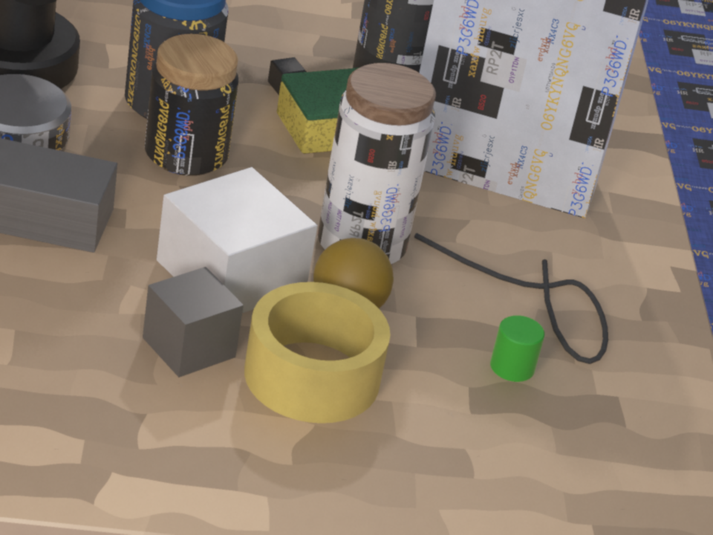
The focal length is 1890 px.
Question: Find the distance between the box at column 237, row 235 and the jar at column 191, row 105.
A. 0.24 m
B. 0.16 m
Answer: B. 0.16 m

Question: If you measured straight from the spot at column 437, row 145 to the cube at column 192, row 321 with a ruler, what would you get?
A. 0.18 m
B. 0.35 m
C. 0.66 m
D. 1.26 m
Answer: B. 0.35 m

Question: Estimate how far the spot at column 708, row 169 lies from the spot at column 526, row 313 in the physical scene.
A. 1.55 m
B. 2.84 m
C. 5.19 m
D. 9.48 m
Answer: A. 1.55 m

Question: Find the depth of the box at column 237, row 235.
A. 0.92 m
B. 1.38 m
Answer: B. 1.38 m

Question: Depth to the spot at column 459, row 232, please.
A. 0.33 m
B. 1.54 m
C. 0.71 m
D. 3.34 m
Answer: B. 1.54 m

